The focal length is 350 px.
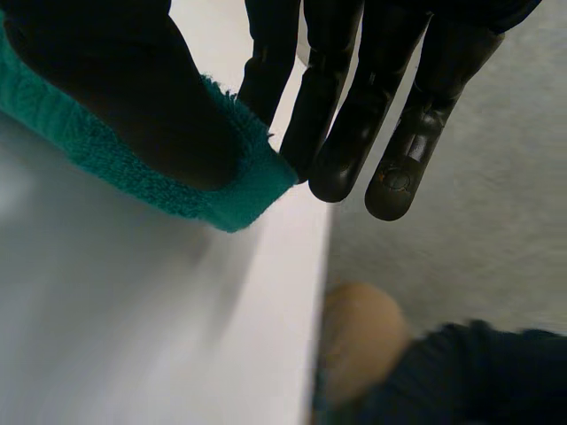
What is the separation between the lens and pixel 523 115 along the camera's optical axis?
0.60 meters

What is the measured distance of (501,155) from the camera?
2.130ft

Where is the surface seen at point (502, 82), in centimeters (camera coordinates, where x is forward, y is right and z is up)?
(58.8, 37.8, 21.6)

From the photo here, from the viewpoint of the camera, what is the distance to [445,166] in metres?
0.70

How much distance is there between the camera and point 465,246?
0.79 meters

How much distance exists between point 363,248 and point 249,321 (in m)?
0.68

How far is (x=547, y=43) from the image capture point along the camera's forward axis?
21.32 inches

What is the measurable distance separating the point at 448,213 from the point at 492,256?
0.14 metres

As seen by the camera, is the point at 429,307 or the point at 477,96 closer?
the point at 477,96

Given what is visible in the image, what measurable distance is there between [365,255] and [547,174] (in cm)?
40.9

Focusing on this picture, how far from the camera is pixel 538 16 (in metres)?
0.53

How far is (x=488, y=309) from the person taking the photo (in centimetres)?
83.6

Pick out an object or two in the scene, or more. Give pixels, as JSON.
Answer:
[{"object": "dark sleeve", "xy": [470, 371]}]

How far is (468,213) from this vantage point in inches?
29.08

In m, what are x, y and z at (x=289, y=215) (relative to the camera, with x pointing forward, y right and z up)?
(0.306, 0.008, -0.005)

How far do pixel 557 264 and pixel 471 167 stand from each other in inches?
11.04
